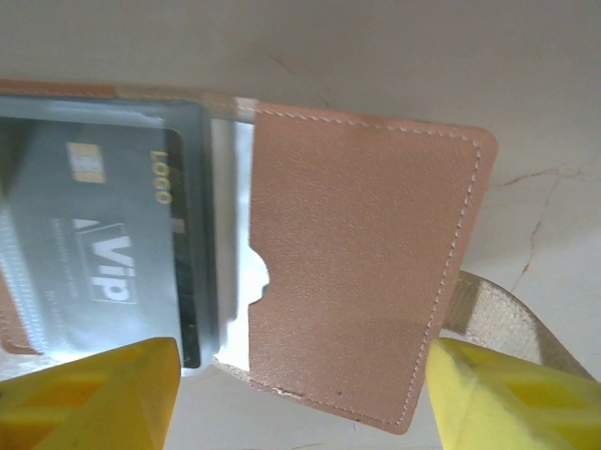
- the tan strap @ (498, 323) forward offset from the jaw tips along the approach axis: 22 mm
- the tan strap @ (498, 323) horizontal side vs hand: Right
